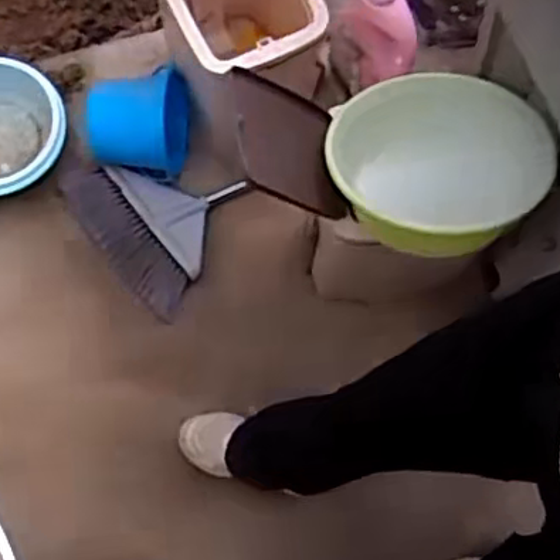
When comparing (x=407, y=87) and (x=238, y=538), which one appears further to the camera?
(x=238, y=538)

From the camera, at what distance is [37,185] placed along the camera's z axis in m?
1.53

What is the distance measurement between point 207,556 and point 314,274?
54.0cm

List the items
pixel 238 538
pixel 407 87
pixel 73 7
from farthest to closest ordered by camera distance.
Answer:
pixel 73 7 > pixel 238 538 > pixel 407 87

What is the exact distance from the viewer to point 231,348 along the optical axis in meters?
1.52

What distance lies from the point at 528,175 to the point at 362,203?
0.21m

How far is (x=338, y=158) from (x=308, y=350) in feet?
1.59

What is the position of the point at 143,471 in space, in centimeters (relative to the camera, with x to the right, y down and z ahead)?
(-24.1, 33.9, 144.0)

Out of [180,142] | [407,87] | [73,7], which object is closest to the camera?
[407,87]

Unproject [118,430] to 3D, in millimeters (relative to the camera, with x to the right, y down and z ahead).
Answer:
(-290, 270, 1460)

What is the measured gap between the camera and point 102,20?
1.73 metres

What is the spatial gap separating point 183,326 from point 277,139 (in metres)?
0.55

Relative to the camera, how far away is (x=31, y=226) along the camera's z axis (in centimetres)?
149.8

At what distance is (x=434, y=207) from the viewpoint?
1.10 meters

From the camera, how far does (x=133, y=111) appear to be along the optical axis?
1507 millimetres

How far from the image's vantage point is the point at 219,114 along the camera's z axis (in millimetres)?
1631

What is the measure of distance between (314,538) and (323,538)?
0.056 feet

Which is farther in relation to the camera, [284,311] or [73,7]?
[73,7]

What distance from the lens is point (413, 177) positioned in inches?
44.45

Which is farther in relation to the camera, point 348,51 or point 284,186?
point 348,51

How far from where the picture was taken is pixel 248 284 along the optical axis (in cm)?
154.3

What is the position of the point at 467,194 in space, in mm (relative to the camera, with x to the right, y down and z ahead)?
(241, -109, 1106)

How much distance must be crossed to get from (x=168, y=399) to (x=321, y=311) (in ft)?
1.07
